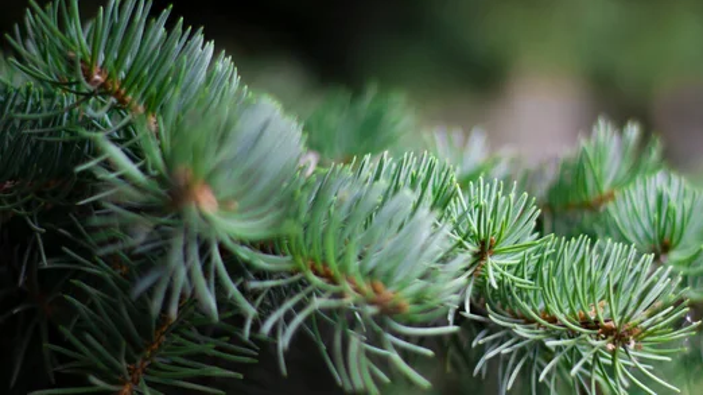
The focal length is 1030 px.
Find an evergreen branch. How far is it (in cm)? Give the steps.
Pixel: (121, 53)
Endpoints: (16, 28), (245, 90)
Apparent span = √((245 - 16)² + (90 - 28)²) = 237 px
Actual span ≈ 5.0 cm
Depth = focal length × actual span / apparent span = 1030 × 5.0 / 237 = 21.7 cm
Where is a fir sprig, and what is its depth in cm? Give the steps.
Pixel: (199, 198)
Endpoints: (135, 285), (286, 117)
Apparent span = √((286 - 135)² + (285 - 117)²) = 226 px
Actual span ≈ 4.1 cm
Depth = focal length × actual span / apparent span = 1030 × 4.1 / 226 = 18.7 cm
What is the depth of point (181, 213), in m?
0.189
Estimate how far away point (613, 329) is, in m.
0.217
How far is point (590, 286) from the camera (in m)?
0.220
